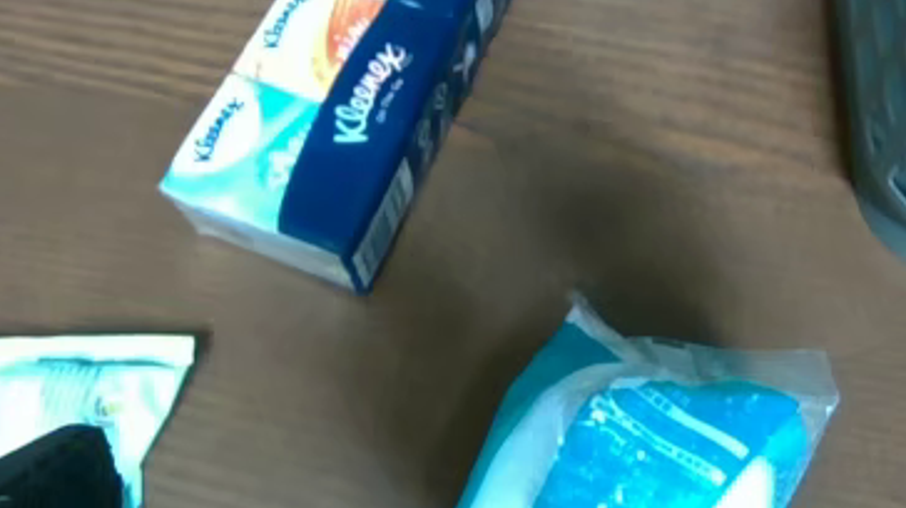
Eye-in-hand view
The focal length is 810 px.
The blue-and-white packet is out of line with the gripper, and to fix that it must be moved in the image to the left.
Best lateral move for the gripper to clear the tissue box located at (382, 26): right.
